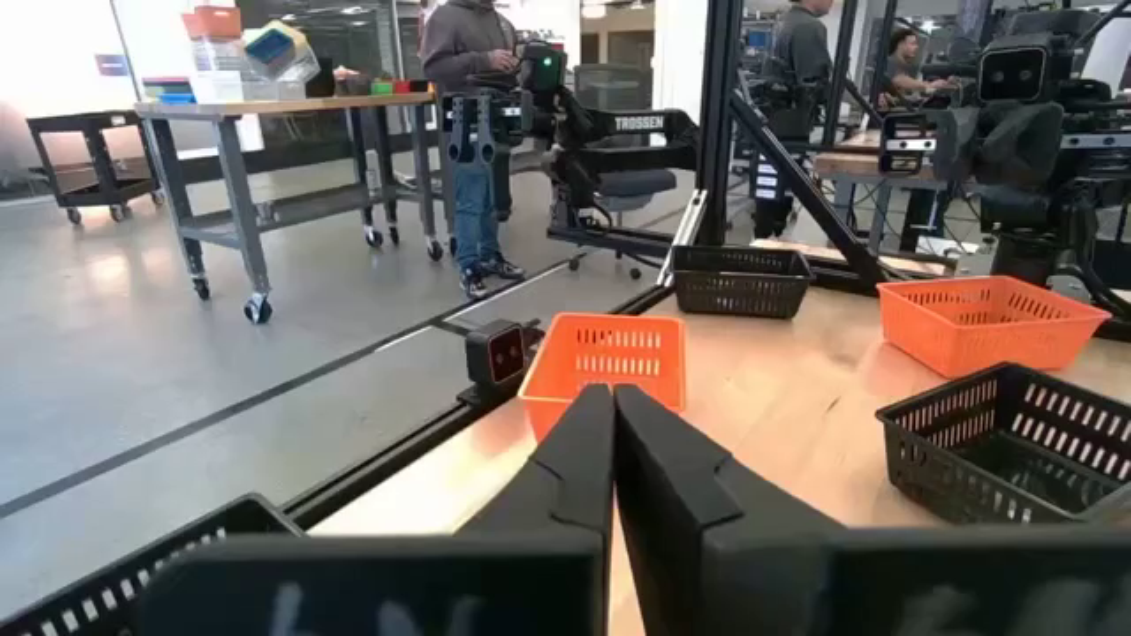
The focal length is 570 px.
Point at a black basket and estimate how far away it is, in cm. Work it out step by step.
Pixel: (736, 281)
Edges: (674, 276), (808, 286)
Size in the image = √((808 − 674)² + (286 − 276)²) = 134 px
True size ≈ 14.2 cm
Distance from the camera = focal length × true size / size in the image = 570 × 14.2 / 134 = 60.4 cm
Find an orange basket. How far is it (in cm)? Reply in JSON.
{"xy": [1034, 329], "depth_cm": 49.4}
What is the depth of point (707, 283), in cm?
63.8
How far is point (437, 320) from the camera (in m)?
2.674
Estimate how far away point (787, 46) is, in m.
2.525
